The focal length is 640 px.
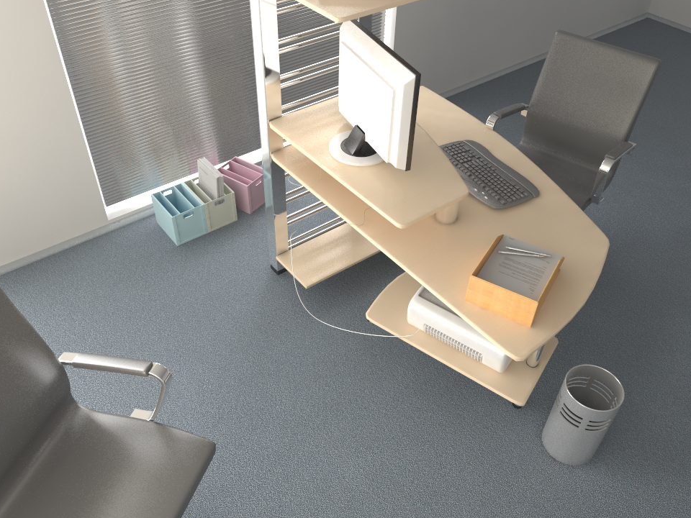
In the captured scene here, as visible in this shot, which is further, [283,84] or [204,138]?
[204,138]

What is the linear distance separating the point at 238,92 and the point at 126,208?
90cm

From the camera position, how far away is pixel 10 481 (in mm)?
1829

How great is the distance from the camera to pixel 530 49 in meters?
5.01

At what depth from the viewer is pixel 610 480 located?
2454mm

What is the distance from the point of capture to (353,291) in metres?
3.17

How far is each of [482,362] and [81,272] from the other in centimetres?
204

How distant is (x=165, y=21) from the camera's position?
3.10m

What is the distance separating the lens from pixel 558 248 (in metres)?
2.33

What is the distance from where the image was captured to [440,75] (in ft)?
14.8

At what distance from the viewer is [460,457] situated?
251 cm

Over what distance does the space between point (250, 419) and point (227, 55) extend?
6.39 feet

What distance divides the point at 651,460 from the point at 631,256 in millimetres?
1240

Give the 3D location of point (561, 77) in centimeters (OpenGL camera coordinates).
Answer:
(101, 85, -301)

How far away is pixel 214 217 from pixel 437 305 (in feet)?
4.81

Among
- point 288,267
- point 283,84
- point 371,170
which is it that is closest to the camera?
point 371,170

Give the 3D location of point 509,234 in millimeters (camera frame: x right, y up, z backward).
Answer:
(608, 92, -2379)

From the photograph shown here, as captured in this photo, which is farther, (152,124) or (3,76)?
(152,124)

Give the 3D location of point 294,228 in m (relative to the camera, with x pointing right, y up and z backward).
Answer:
(-0.28, 0.17, -3.51)

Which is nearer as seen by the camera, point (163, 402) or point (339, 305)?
point (163, 402)

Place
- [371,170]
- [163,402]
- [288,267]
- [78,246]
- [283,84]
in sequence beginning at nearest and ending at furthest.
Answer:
[163,402] < [371,170] < [283,84] < [288,267] < [78,246]

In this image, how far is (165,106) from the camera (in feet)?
11.0

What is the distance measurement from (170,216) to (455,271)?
5.48 feet
